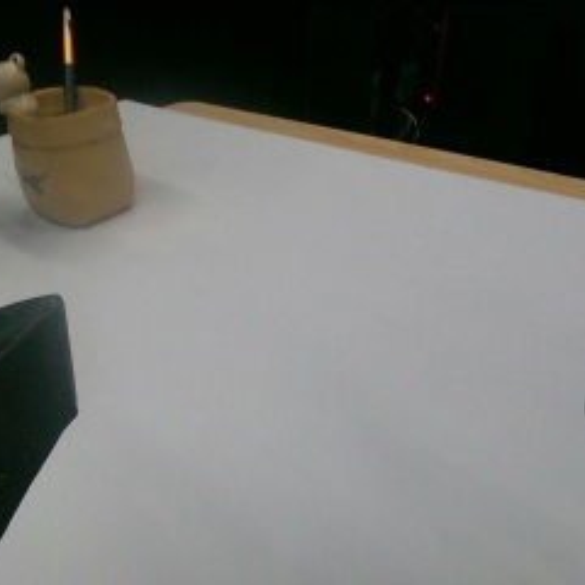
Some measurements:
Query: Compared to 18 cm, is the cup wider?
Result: No
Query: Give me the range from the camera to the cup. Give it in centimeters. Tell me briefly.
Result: Around 33.7 cm.
